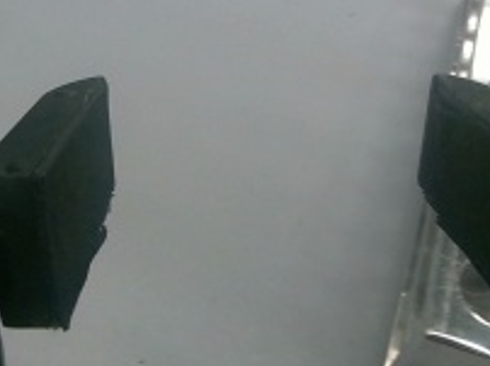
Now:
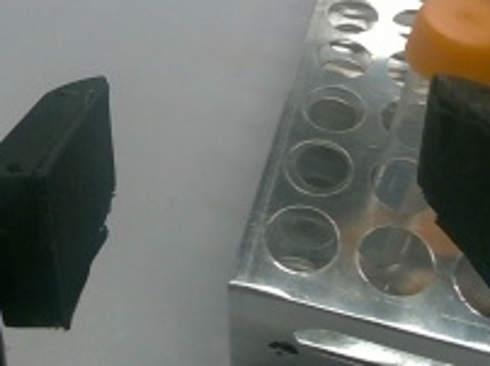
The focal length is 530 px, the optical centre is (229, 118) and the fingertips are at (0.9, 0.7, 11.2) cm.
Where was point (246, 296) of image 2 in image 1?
[443, 348]
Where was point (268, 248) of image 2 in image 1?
[463, 297]
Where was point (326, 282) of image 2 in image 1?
out of view
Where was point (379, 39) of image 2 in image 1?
out of view
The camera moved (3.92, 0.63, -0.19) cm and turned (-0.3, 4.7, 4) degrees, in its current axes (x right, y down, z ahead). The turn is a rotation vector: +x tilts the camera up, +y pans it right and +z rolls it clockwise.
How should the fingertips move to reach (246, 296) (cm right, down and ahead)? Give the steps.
In image 1: (443, 348)
Lens distortion: small
Corrected for the turn = (443, 348) rotated by (0.3, -4.7, -4) degrees = (408, 324)
Disparity in x = 408 - 246 = 162 px
Pixels from centre = 408 - 229 = 179 px
Depth = (focal length * move right - pixels from centre * move ahead) / disparity = (530 * 3.92 - 179 * (-0.19)) / 162 = (2077.6 - (-34.01)) / 162 = 2111.61 / 162 = 13.0 cm
Right of the camera = (x - centre x) * depth / focal length = (246 - 229) * 13.0 / 530 = 0.4 cm
Down from the camera = (y - centre y) * depth / focal length = (296 - 118) * 13.0 / 530 = 4.4 cm
Offset = (right, down, depth) - fingertips = (0.4, 4.4, 13.0) - (0.9, 0.7, 11.2) = (-0.5, 3.7, 1.8) cm
Would closing now pinch that exact spot? no
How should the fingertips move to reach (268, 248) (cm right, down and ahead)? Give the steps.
In image 1: (463, 297)
Lens distortion: small
Corrected for the turn = (463, 297) rotated by (0.3, -4.7, -4) degrees = (424, 273)
Disparity in x = 424 - 268 = 156 px
Pixels from centre = 424 - 229 = 195 px
Depth = (focal length * move right - pixels from centre * move ahead) / disparity = (530 * 3.92 - 195 * (-0.19)) / 156 = (2077.6 - (-37.05)) / 156 = 2114.65 / 156 = 13.6 cm
Right of the camera = (x - centre x) * depth / focal length = (268 - 229) * 13.6 / 530 = 1.0 cm
Down from the camera = (y - centre y) * depth / focal length = (248 - 118) * 13.6 / 530 = 3.3 cm
Offset = (right, down, depth) - fingertips = (1.0, 3.3, 13.6) - (0.9, 0.7, 11.2) = (0.1, 2.6, 2.4) cm
Would closing now pinch that exact spot? no
